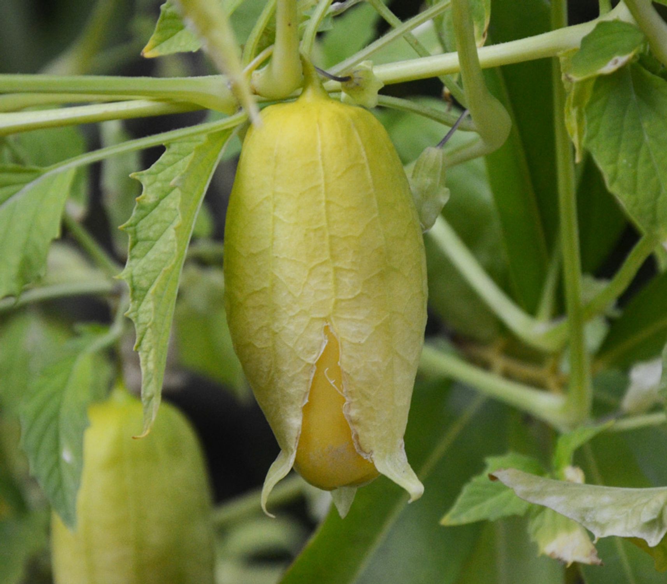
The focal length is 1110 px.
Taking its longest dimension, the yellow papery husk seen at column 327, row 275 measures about 5.3 centimeters.
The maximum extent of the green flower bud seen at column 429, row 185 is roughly 1.2 centimeters.
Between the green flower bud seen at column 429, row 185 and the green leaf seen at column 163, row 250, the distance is 3.8 centimeters.
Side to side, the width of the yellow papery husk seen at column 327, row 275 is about 2.6 centimeters.
